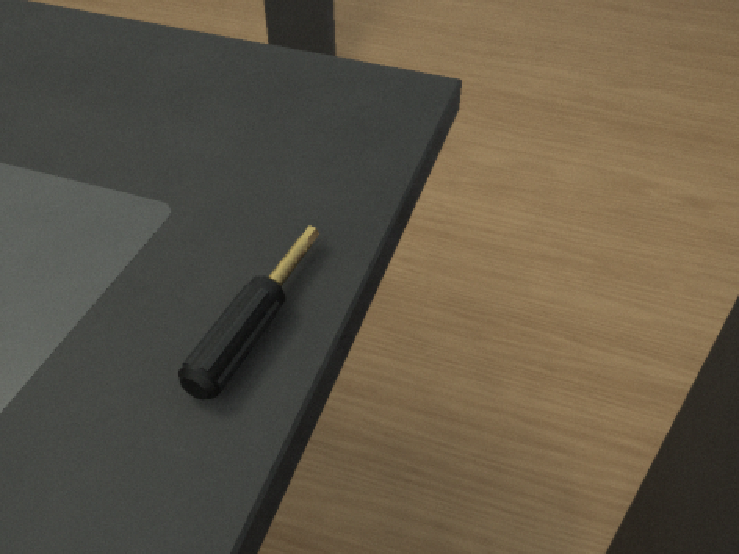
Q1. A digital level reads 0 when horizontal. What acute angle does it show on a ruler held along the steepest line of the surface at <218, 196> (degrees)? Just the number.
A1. 0

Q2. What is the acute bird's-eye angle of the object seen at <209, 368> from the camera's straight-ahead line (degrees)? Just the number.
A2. 24

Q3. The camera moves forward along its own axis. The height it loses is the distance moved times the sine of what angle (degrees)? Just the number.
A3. 47

